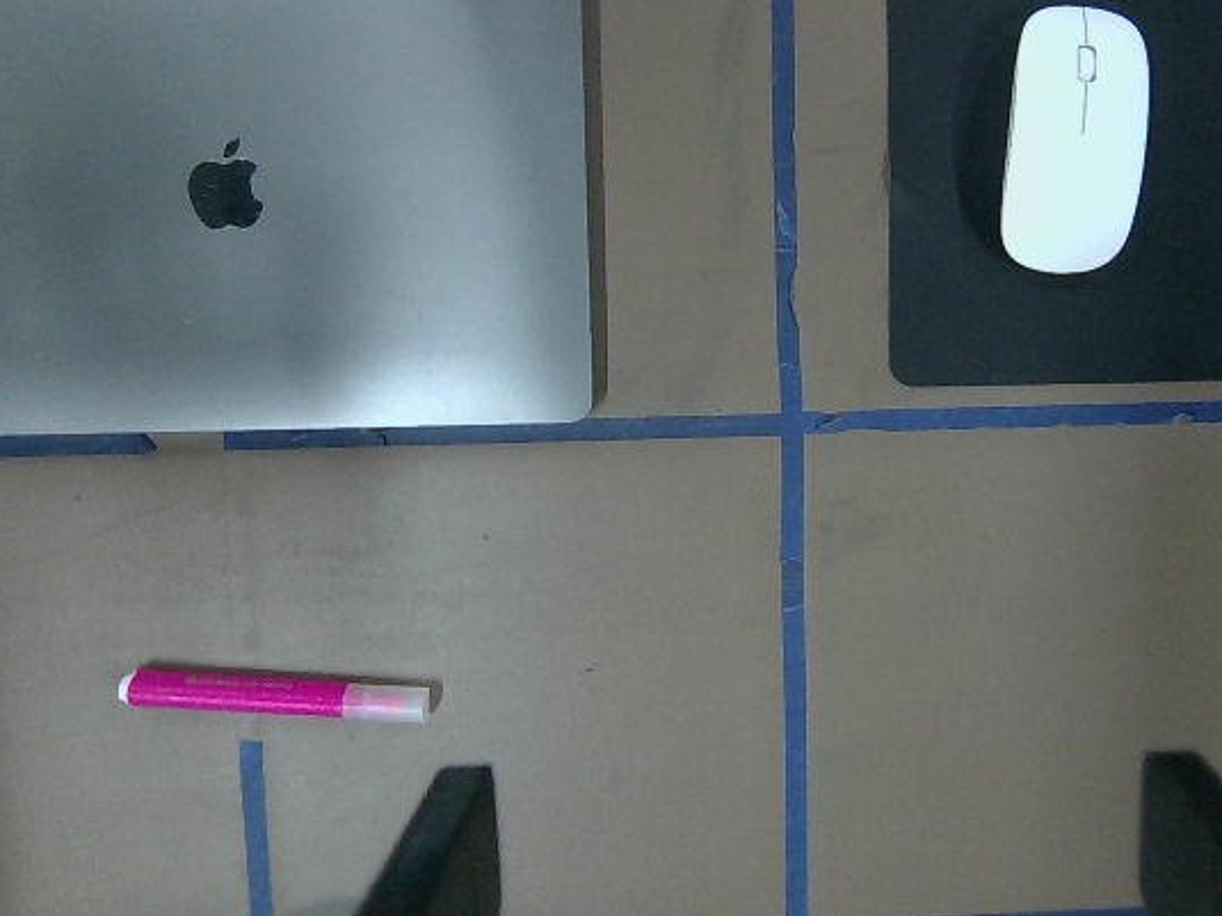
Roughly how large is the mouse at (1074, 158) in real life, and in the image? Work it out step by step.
True size ≈ 11.1 cm
Edges: (1064, 272), (1089, 8)
Size in pixels = sqrt((1089 - 1064)^2 + (272 - 8)^2) = 265 px
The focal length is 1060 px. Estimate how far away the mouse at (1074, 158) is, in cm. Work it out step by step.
Depth = focal length * true size / size in pixels = 1060 * 11.1 / 265 = 44.4 cm
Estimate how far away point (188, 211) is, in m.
0.452
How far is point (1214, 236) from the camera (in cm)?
47.6
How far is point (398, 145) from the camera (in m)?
0.453
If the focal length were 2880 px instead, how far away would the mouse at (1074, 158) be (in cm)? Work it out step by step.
Depth = focal length * true size / size in pixels = 2880 * 11.1 / 265 = 120.6 cm
